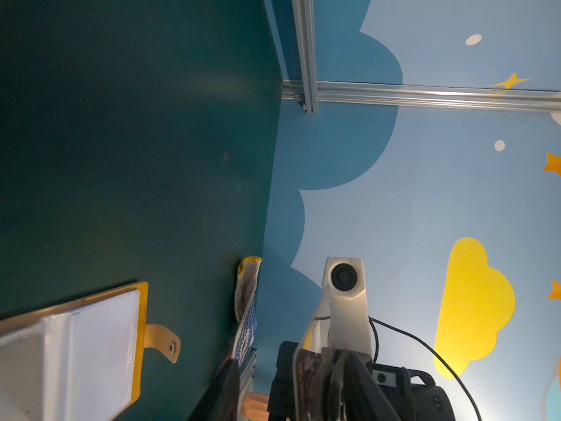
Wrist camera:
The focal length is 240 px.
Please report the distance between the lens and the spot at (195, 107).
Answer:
27.7 cm
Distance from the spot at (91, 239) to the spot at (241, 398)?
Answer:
58.0 cm
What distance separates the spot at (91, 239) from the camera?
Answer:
16.8 cm
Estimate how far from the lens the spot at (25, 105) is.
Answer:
13.1 cm
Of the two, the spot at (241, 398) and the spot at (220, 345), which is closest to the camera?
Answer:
the spot at (220, 345)
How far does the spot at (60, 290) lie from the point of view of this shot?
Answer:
14.9 cm
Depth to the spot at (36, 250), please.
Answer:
13.7 cm
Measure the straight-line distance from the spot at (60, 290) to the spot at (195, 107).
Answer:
20.3 cm
